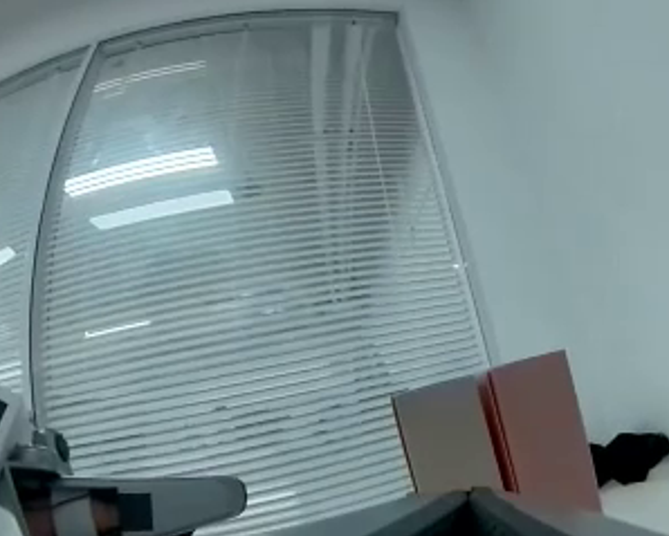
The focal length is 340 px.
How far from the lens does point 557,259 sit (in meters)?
0.775

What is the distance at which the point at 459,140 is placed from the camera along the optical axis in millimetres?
911

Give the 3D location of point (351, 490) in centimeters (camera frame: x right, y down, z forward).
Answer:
(0.6, 45.2, 63.2)

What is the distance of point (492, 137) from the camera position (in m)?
0.919

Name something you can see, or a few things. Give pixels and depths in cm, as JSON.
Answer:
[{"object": "beige box", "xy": [443, 438], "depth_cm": 19.3}, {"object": "pink box", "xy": [537, 418], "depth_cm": 18.0}]

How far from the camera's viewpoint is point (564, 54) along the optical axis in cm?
67.2

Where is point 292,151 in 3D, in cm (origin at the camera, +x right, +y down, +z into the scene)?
(-11.7, -30.3, 93.5)

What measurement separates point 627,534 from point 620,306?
0.769 metres

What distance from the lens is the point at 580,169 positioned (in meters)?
0.673

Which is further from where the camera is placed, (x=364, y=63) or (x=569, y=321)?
(x=364, y=63)

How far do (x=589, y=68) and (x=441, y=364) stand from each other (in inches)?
31.08

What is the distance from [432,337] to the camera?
2.472 ft

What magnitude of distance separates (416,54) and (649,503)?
1358 mm

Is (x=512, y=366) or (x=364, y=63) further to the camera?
(x=364, y=63)

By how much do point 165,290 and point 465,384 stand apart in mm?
762

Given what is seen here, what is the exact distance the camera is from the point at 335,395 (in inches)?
27.94

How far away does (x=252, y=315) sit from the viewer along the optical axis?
777 millimetres

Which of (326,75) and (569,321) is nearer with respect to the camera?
(569,321)
